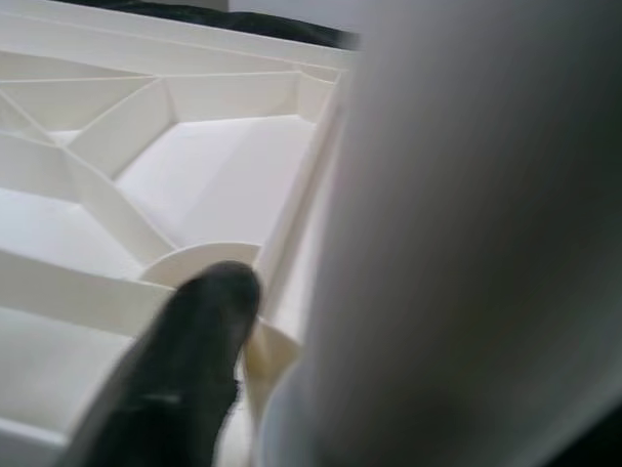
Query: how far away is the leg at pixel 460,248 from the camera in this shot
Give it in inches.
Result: approximately 2.1 in
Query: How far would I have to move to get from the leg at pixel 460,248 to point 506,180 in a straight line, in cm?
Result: approximately 1.0 cm
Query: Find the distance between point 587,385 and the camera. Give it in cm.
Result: approximately 7.3 cm
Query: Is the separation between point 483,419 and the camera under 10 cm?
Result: yes
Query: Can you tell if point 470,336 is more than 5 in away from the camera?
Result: no
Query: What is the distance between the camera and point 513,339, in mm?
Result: approximately 62 mm
